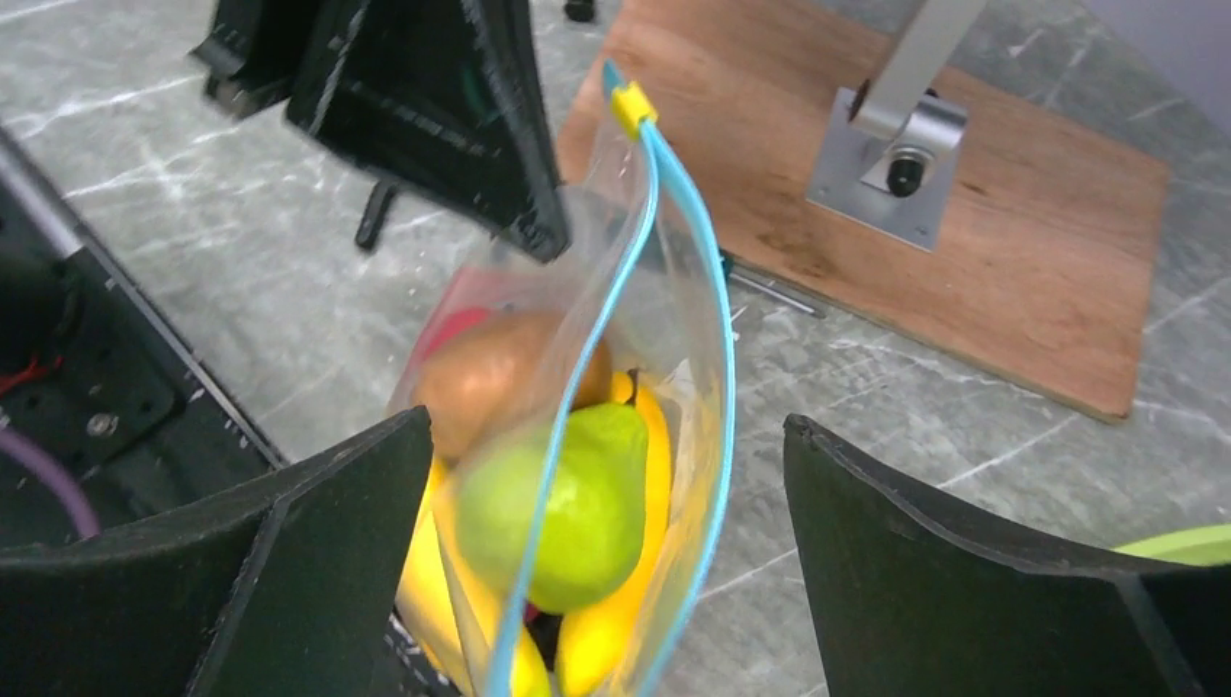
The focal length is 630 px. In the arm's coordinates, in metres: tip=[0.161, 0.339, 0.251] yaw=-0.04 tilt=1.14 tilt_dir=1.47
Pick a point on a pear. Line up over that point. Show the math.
Pear: at (587, 558)
Going straight down, the gripper lands at: (585, 458)
Offset right in the image ≈ 0.001 m
Offset up in the image ≈ -0.035 m
Image right, in the arm's axes = (cos(yaw), sin(yaw)) = (cos(-0.04), sin(-0.04)) = (0.999, -0.040)
Image up, in the arm's axes = (-sin(yaw), cos(yaw)) = (0.040, 0.999)
Move = offset right × image right + offset up × image up = 0.001 × (0.999, -0.040) + (-0.035) × (0.040, 0.999) = (0.000, -0.035) m
Goal = tip + move = (0.161, 0.339) + (0.000, -0.035) = (0.161, 0.304) m
Distance to move = √(0.000² + (-0.035)²) = 0.035 m
Lined up already (within 0.02 m)? 0.035 ≥ 0.02, so no
